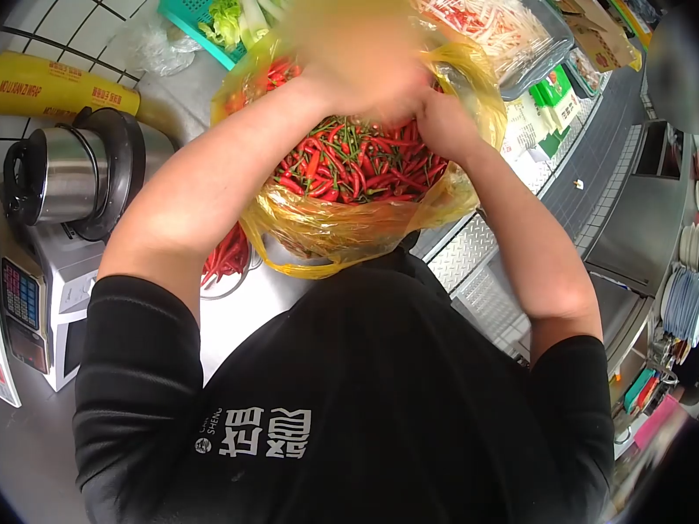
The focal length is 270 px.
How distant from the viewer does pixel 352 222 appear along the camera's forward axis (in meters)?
0.336

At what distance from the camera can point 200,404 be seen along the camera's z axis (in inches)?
5.80

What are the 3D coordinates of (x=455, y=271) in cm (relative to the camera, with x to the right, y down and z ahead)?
(54.4, 4.8, 129.9)

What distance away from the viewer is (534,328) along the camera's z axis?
252 millimetres

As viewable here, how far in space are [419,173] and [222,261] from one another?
0.349 meters

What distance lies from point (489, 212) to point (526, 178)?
1271 mm

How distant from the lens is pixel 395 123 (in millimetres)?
345

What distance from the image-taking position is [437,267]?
4.209 feet

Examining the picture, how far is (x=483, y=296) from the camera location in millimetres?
1381

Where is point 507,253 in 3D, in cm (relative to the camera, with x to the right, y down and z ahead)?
(18.8, -1.0, 28.0)

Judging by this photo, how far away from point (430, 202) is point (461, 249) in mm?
1053

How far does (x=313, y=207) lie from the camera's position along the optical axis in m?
0.336

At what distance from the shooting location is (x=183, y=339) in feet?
0.524

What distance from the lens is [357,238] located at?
349 mm

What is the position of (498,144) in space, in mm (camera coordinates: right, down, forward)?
(213, -165, 311)

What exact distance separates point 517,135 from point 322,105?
0.788 m
